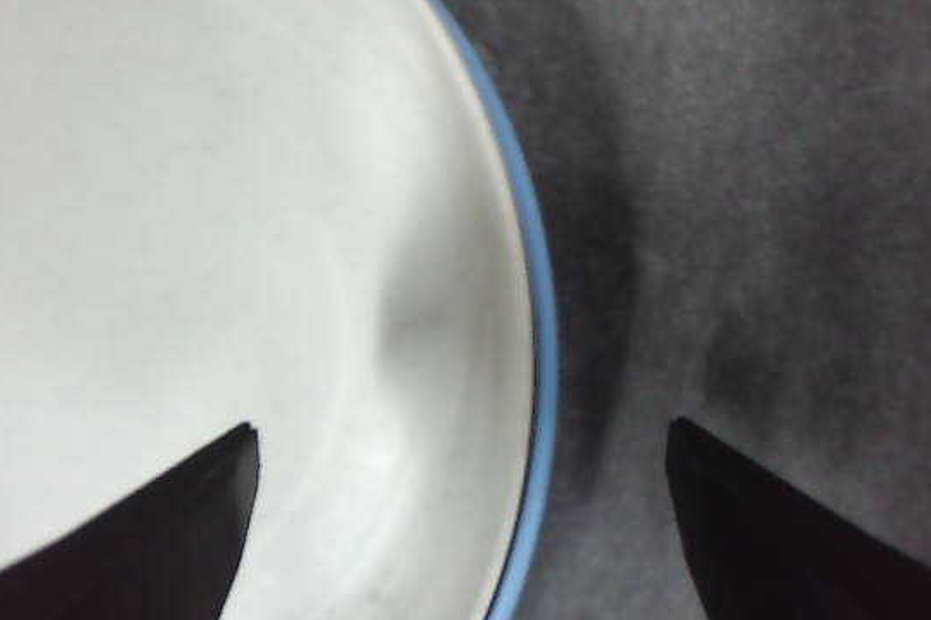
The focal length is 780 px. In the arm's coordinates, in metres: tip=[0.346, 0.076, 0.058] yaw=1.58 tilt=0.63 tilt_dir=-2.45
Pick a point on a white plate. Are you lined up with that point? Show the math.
White plate: pixel (153, 191)
Going straight down, the gripper lands at: (501, 436)
Gap right in the image ≈ -0.086 m
Gap up in the image ≈ 0.049 m
Image right, in the arm's axes = (cos(yaw), sin(yaw)) = (cos(1.58), sin(1.58)) = (-0.009, 1.000)
Image up, in the arm's axes = (-sin(yaw), cos(yaw)) = (-1.000, -0.009)
Move = gap right × image right + gap up × image up = -0.086 × (-0.009, 1.000) + 0.049 × (-1.000, -0.009) = (-0.048, -0.086) m
Target = tip + move = (0.346, 0.076) + (-0.048, -0.086) = (0.298, -0.010) m
Length of the move = √((-0.048)² + (-0.086)²) = 0.098 m
Lined up (within 0.02 m)? 0.098 ≥ 0.02, so no
